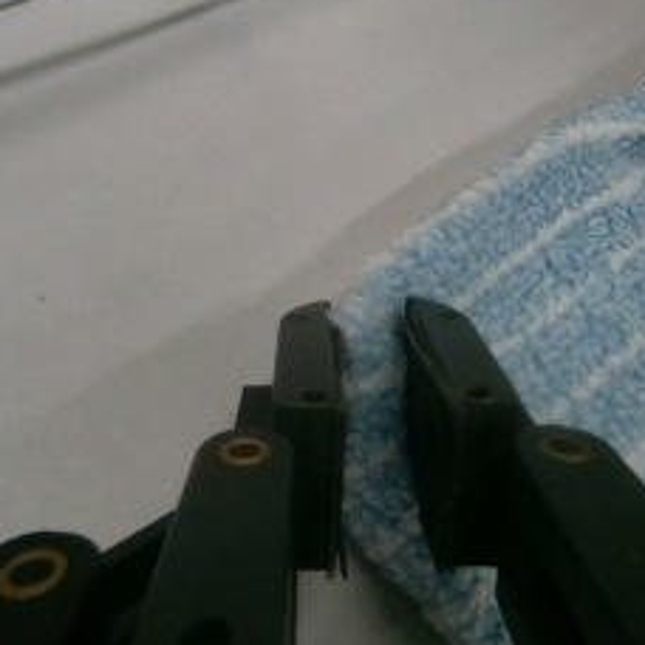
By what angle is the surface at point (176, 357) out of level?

0°

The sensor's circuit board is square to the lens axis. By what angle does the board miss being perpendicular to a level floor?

62°

